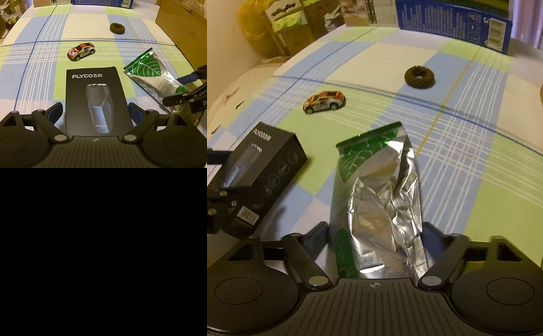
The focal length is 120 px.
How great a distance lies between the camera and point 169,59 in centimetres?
29.8

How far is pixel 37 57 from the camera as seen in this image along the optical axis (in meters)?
0.237

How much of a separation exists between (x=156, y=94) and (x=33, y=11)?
53.6 cm

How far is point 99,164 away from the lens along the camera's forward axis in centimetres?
4.5

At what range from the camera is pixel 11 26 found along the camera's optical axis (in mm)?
705

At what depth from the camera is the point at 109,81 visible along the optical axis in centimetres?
15.4

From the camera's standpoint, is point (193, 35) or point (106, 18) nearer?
point (193, 35)

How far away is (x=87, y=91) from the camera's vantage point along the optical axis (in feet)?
0.470

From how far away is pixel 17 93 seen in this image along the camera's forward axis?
0.180 m

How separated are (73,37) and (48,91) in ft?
0.552

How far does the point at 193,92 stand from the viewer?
0.134 m

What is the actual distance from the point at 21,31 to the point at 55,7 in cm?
21.2

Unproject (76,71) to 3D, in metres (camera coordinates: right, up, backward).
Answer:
(-0.037, 0.017, -0.161)

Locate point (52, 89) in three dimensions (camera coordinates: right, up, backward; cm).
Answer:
(-9.1, -1.0, -19.9)

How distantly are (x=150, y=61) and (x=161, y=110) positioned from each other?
95 mm

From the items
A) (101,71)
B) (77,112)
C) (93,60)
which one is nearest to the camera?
(77,112)

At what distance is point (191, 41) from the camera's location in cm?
27.5

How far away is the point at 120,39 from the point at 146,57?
12.2 centimetres

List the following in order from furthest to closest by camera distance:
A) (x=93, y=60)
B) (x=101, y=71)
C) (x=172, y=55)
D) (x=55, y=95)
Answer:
(x=172, y=55), (x=93, y=60), (x=55, y=95), (x=101, y=71)

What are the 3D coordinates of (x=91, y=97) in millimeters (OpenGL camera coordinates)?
(-14, -16, -140)

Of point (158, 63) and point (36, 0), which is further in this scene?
point (36, 0)

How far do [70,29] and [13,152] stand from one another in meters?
0.337
